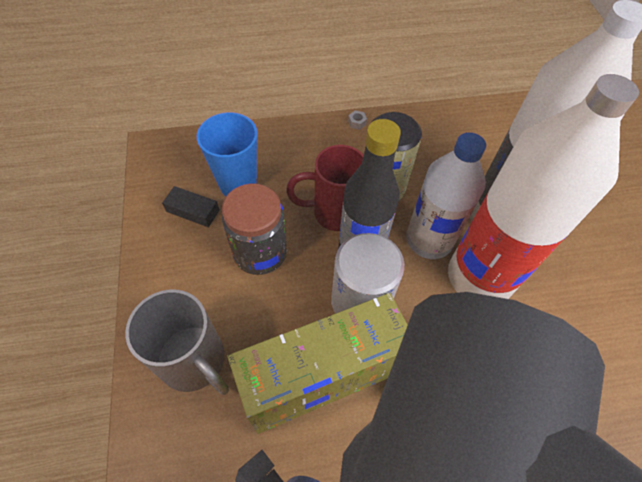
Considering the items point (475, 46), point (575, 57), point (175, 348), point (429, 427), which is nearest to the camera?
point (429, 427)

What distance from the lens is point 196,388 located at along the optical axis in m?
0.517

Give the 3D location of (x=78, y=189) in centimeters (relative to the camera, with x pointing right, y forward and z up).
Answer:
(-82.5, 156.3, 17.3)

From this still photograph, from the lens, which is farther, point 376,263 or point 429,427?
point 376,263

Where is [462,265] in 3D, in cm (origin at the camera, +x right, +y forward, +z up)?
(17.1, 55.5, -3.0)

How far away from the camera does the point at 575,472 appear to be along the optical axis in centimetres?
17.2

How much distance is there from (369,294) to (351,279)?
0.081 feet

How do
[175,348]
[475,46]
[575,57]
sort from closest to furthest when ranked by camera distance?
1. [575,57]
2. [175,348]
3. [475,46]

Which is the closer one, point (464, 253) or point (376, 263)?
point (376, 263)

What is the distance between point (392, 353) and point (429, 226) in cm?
18.0

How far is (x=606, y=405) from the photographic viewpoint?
0.525 meters

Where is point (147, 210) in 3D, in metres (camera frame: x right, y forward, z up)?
(-0.244, 0.647, 0.042)

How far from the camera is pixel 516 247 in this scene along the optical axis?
462 mm

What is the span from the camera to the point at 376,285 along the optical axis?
474 mm

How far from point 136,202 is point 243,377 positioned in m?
0.345

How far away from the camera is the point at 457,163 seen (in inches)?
19.05

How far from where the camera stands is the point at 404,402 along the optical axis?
0.209m

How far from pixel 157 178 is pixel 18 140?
4.405ft

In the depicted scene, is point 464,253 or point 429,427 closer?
point 429,427

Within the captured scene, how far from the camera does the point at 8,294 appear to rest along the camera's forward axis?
136.6cm

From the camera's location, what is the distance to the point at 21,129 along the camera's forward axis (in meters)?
1.695

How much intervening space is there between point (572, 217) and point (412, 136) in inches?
8.62

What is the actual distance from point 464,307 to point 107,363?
1274 millimetres
